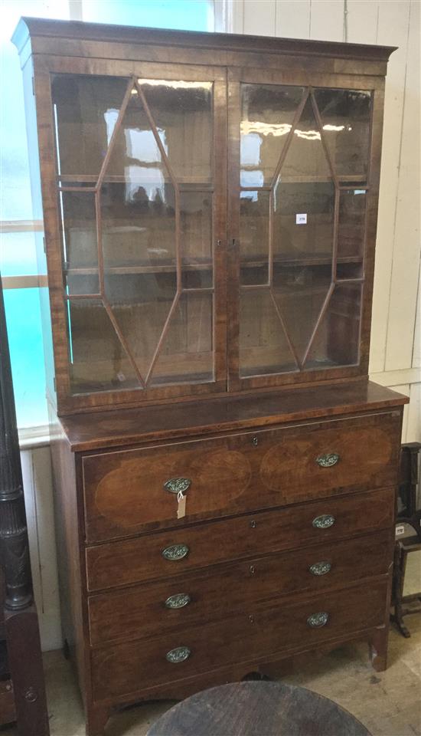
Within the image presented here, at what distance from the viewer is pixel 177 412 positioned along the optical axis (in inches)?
67.3

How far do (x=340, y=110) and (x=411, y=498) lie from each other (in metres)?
1.37

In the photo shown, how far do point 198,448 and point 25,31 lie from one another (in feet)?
3.62

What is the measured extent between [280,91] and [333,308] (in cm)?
65

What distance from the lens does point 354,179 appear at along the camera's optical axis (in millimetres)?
1834

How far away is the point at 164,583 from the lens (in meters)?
1.67

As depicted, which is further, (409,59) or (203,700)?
(409,59)

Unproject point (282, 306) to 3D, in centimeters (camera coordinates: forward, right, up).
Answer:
(187, 22, 19)

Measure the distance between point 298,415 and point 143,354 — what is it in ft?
1.54

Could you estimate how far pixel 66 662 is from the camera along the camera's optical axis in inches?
81.6

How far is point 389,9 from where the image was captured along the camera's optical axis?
209 centimetres

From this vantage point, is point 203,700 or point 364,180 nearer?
point 203,700

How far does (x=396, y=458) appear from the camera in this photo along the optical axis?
1.87m

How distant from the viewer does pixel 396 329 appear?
7.80ft

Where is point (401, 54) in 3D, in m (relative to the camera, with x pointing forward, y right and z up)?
(2.12, 0.66, 1.08)

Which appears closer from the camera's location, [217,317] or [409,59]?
[217,317]

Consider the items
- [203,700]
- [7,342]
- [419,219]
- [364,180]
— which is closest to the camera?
[203,700]

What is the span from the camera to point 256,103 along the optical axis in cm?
169

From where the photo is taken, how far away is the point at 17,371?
1935 mm

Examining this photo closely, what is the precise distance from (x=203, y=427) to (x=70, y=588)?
67cm

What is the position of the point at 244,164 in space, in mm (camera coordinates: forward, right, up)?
(1720, 95, 569)

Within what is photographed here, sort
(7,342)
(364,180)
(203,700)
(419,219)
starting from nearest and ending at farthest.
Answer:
(203,700) < (7,342) < (364,180) < (419,219)

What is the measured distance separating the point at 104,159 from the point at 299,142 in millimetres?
569
